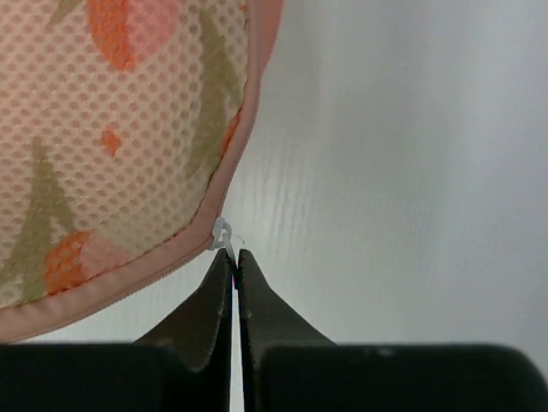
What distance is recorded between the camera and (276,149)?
25.2 cm

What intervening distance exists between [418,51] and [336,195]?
0.296 ft

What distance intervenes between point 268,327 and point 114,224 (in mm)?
63

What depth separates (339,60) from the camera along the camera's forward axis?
0.818 feet

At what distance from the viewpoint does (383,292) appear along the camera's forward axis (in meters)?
0.273

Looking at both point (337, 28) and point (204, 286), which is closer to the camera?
point (204, 286)

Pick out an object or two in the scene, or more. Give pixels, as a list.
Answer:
- bag [43, 113]

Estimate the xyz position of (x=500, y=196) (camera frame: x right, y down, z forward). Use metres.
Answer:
(0.130, -0.006, 0.274)

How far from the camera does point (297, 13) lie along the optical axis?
0.242 metres

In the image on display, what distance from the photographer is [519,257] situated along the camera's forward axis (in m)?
0.282

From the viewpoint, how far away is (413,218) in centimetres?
26.9

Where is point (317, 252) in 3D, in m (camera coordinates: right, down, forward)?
(0.024, 0.026, 0.264)

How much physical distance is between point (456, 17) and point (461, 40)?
13 mm

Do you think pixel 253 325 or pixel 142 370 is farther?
pixel 253 325

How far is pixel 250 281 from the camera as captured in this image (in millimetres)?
117

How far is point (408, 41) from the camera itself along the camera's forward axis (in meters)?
0.253

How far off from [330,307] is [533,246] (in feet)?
0.412

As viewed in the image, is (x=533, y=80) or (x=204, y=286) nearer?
(x=204, y=286)
